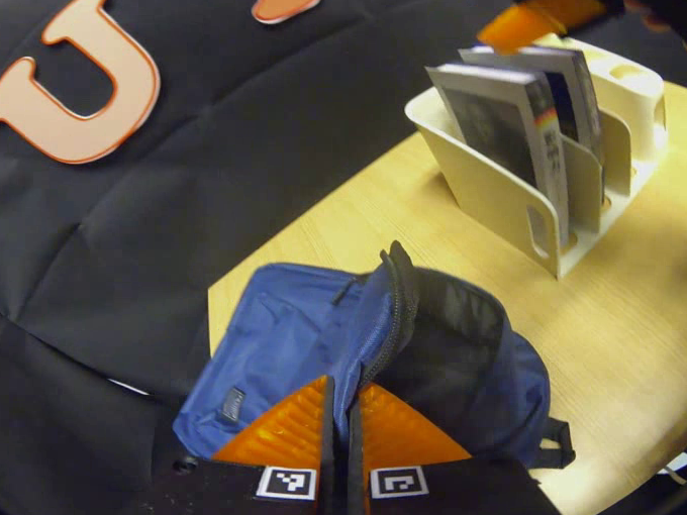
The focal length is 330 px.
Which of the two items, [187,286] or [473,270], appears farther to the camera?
[187,286]

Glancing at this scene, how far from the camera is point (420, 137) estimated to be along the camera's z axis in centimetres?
63.5

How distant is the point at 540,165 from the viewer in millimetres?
258

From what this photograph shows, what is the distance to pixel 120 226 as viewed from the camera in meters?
0.516

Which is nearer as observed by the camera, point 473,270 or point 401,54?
point 473,270

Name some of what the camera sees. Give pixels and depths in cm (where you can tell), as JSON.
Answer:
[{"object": "wooden desk", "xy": [656, 322]}, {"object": "blue schoolbag", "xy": [292, 332], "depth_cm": 38.6}]

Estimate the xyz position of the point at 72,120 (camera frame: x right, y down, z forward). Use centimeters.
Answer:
(-44.3, -25.3, 34.2)

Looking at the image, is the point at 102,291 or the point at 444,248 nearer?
the point at 444,248

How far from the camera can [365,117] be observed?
578 millimetres

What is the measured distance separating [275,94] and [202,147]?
165 mm

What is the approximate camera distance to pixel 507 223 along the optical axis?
36.0 cm

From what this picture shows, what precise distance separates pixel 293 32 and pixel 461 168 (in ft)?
1.216

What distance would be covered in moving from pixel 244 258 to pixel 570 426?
679mm

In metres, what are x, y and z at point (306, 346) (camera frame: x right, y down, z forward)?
(-0.043, 0.120, 0.366)

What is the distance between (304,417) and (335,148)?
58.9cm

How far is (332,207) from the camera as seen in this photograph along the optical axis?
650mm

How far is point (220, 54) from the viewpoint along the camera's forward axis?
383 mm

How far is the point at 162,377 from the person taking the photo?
2.137 feet
